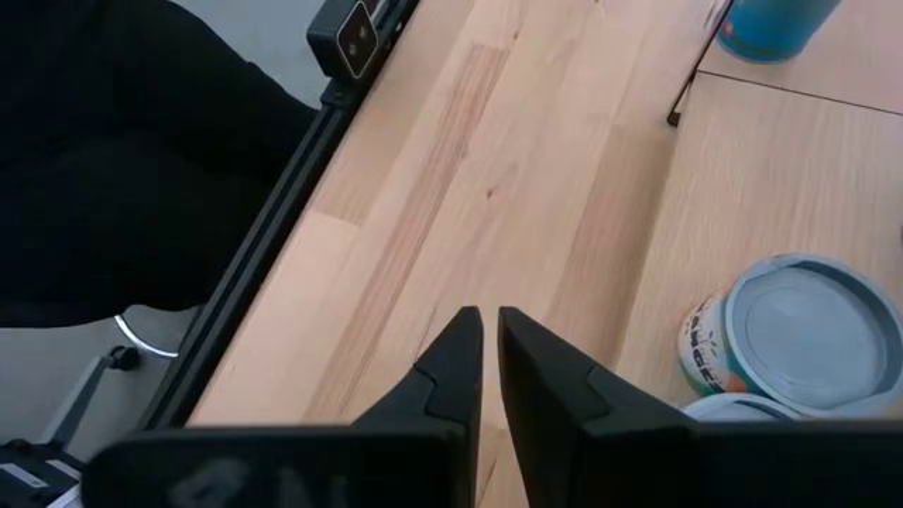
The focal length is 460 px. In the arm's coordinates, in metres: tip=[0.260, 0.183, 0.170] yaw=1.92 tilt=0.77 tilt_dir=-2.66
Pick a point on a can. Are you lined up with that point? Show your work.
Can: pixel (769, 27)
Spot straight below the gripper: (505, 402)
Gap right in the image ≈ 0.191 m
Gap up in the image ≈ 0.238 m
Image right, in the arm's axes = (cos(yaw), sin(yaw)) = (cos(1.92), sin(1.92)) = (-0.342, 0.940)
Image up, in the arm's axes = (-sin(yaw), cos(yaw)) = (-0.940, -0.342)
Move = gap right × image right + gap up × image up = 0.191 × (-0.342, 0.940) + 0.238 × (-0.940, -0.342) = (-0.289, 0.098) m
Target = tip + move = (0.260, 0.183) + (-0.289, 0.098) = (-0.029, 0.281) m
Distance to move = √((-0.289)² + 0.098²) = 0.305 m
Lined up (within 0.02 m)? 0.305 ≥ 0.02, so no
